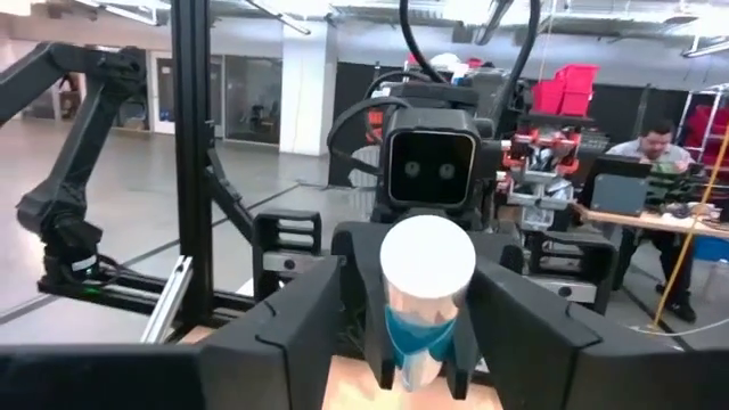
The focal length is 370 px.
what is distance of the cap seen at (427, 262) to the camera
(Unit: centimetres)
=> around 8.5 centimetres
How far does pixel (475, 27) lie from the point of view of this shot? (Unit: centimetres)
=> around 446.7 centimetres
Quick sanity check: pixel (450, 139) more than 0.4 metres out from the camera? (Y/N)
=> N
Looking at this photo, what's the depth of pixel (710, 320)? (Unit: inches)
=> around 89.3 inches
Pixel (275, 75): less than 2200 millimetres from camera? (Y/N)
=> N
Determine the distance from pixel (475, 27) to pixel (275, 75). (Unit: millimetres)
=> around 2600 millimetres
